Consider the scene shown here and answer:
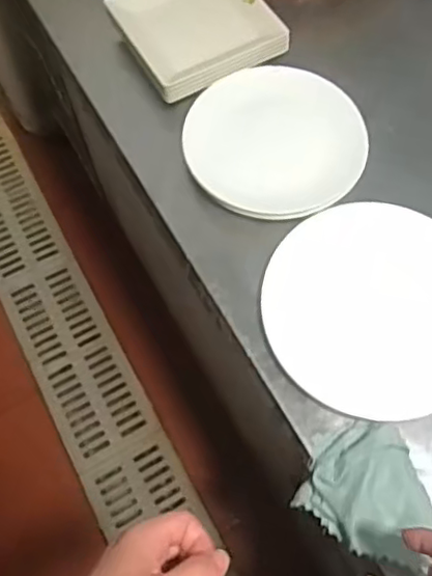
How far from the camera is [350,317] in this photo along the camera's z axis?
0.722 metres

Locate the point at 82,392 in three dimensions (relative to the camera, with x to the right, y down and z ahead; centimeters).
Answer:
(-31.0, 24.2, 158.0)

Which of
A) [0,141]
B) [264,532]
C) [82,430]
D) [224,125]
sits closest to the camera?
[224,125]

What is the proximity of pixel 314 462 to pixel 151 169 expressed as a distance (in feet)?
1.320

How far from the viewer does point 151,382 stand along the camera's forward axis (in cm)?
156.2

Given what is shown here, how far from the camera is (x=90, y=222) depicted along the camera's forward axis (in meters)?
1.725

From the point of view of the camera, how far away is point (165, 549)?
1.574ft

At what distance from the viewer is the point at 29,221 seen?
5.946 ft

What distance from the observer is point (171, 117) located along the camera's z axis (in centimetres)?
86.8

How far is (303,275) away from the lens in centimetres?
73.5

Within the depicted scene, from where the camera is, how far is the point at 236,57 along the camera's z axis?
0.834 m

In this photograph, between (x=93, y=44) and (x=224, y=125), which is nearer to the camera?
(x=224, y=125)

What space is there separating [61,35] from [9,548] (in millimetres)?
1334

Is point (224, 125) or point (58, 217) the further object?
point (58, 217)

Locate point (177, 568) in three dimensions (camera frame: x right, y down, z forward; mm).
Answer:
(-25, 187, 459)

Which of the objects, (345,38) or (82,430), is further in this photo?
(82,430)

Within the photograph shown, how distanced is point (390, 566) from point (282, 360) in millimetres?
215

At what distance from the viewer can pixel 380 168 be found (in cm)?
79.0

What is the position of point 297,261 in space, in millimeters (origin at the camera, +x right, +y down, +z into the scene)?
(94, -31, 738)

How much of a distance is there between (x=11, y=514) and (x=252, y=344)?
50.57 inches

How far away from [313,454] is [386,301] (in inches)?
7.43

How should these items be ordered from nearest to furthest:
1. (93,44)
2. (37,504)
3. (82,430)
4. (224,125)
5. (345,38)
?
(224,125), (93,44), (345,38), (82,430), (37,504)

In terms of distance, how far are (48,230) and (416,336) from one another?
4.245 ft
